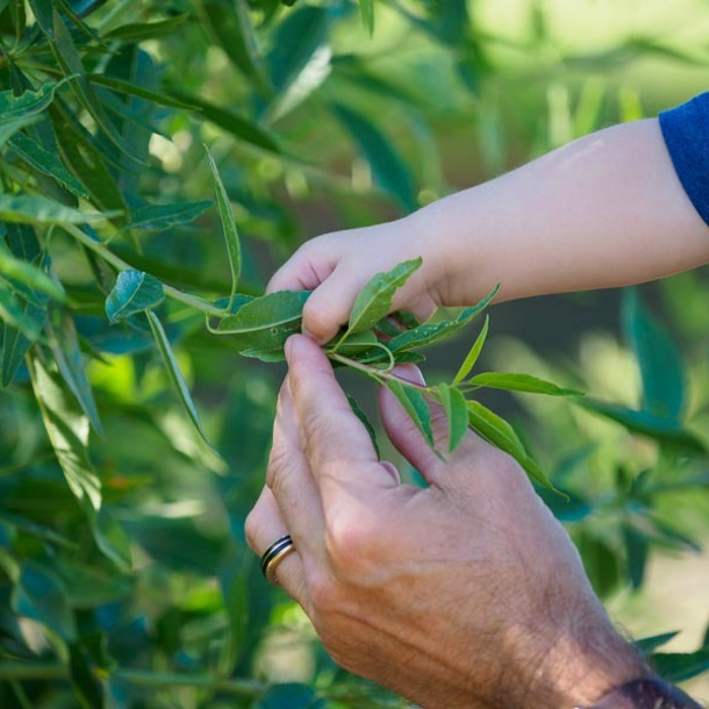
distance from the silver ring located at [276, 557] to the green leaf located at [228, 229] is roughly 160 millimeters
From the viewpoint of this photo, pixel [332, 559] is 727 millimeters away.
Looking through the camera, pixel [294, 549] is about 772 millimeters away.
